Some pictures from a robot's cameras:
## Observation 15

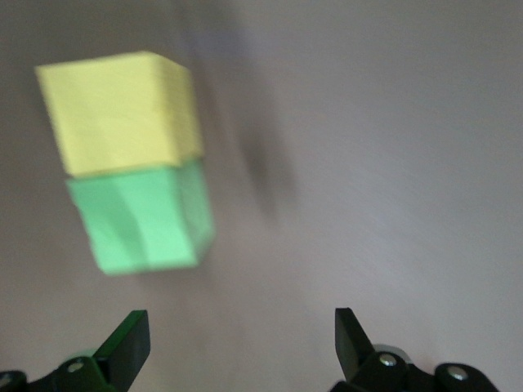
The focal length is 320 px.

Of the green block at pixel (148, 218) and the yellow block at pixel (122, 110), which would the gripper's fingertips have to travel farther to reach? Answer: The yellow block
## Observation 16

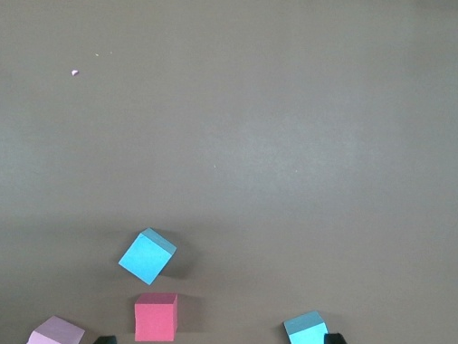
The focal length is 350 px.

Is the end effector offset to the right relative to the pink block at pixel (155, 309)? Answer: Yes
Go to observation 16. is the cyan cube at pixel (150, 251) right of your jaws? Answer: No
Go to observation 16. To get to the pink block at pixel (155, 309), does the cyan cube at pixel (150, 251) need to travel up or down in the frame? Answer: Down
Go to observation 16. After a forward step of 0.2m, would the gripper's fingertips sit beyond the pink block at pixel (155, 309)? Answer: No
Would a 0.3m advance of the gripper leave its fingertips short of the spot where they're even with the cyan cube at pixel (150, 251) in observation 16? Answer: Yes
